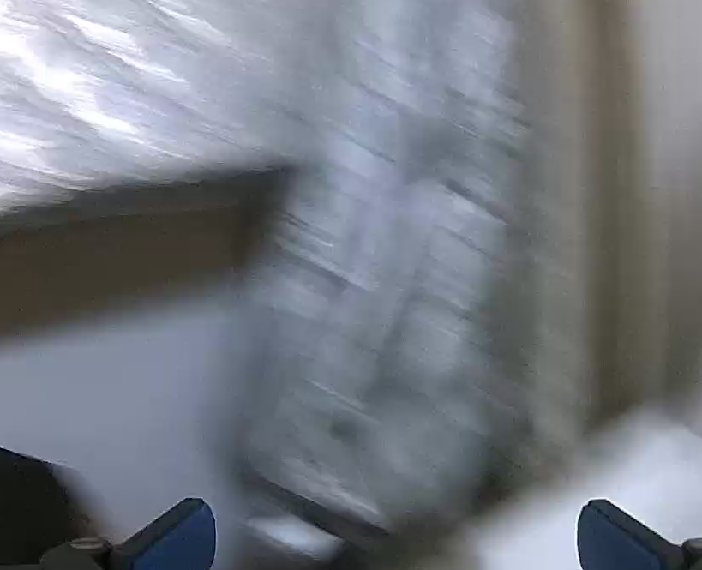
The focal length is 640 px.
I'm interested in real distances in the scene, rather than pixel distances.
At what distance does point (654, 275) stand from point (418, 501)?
1.665 ft

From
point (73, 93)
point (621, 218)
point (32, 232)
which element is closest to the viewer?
point (73, 93)

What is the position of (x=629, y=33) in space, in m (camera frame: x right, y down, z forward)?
(0.413, -0.402, 0.866)

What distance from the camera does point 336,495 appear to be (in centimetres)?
66.9

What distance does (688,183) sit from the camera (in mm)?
875

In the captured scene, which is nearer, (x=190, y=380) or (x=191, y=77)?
(x=191, y=77)

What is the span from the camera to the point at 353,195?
77.3cm

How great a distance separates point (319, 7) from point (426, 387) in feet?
1.59

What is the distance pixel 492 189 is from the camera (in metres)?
0.81

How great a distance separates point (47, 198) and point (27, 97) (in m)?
0.09

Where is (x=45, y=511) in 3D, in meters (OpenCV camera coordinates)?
(-0.232, 0.160, 0.419)

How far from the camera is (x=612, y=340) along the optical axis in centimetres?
93.5

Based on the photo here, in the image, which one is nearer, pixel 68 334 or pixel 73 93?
pixel 73 93

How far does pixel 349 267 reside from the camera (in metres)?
0.76

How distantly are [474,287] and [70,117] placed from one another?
0.56 meters

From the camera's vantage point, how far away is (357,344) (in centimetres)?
75.1

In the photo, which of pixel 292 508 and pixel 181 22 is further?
pixel 292 508

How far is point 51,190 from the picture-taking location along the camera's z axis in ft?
1.55

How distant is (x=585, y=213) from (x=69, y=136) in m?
0.68

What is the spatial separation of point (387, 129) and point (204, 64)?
0.30 metres

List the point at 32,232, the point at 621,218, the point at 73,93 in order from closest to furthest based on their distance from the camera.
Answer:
1. the point at 73,93
2. the point at 32,232
3. the point at 621,218

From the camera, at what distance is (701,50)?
2.765 feet

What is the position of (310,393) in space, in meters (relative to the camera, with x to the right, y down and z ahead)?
(-0.045, 0.120, 0.706)
